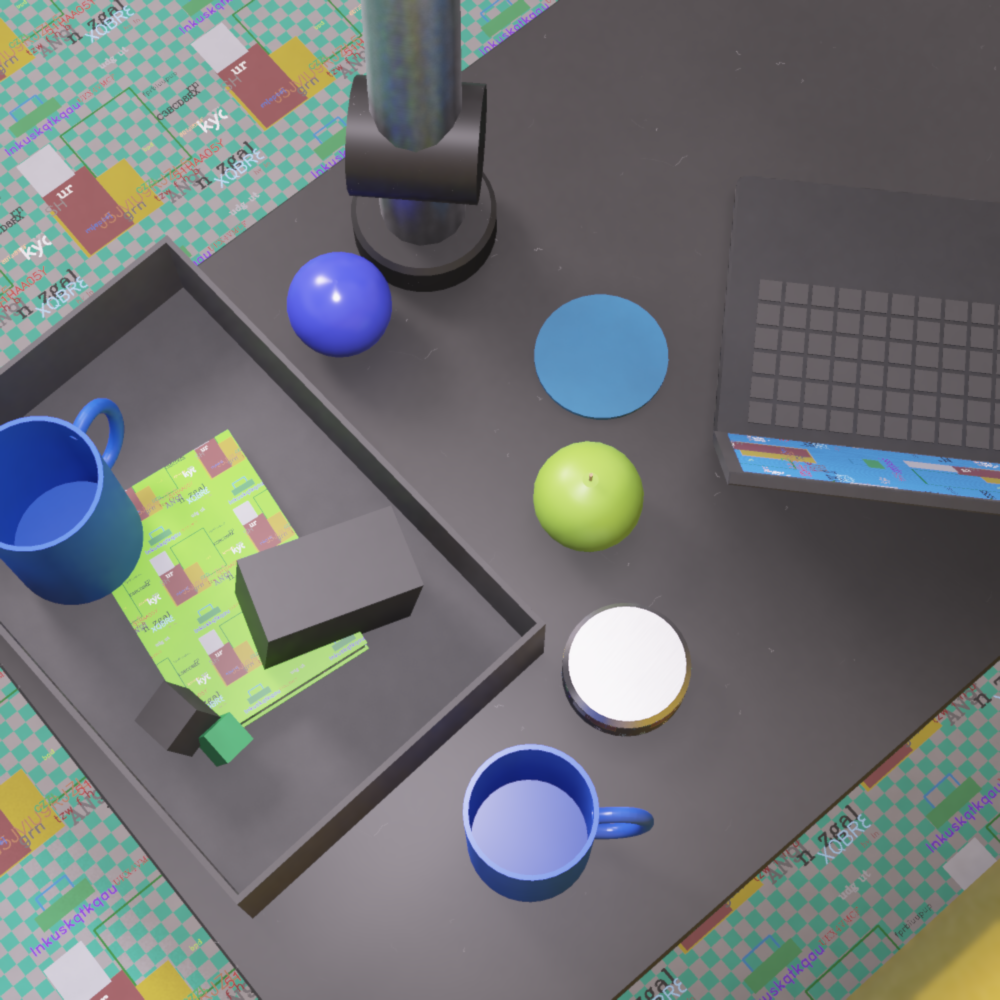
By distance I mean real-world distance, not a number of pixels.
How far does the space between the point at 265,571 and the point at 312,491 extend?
0.439 ft

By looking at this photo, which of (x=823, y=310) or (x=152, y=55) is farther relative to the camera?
(x=152, y=55)

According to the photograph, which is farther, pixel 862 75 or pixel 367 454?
pixel 862 75

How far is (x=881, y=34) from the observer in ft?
4.713

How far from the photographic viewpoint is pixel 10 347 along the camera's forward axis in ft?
6.691

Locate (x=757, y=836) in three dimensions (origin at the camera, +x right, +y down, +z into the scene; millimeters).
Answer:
(169, 221, 1239)

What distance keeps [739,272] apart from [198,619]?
457mm

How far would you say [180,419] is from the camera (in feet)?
4.375

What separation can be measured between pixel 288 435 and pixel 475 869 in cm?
33.2

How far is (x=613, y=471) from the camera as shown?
49.29 inches

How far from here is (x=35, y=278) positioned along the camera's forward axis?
6.779 feet

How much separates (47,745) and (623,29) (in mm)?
938

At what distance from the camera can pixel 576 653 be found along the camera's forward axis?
1.244m

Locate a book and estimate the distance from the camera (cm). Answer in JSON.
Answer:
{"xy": [198, 583], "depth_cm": 127.8}

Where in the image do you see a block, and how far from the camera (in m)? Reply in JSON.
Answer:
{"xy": [327, 586], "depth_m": 1.196}

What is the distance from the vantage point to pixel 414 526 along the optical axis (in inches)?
51.45

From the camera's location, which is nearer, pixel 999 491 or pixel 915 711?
pixel 999 491

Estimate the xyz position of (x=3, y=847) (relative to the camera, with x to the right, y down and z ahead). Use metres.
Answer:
(-0.491, 0.344, 1.864)

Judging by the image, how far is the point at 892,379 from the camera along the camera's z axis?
133.0 centimetres
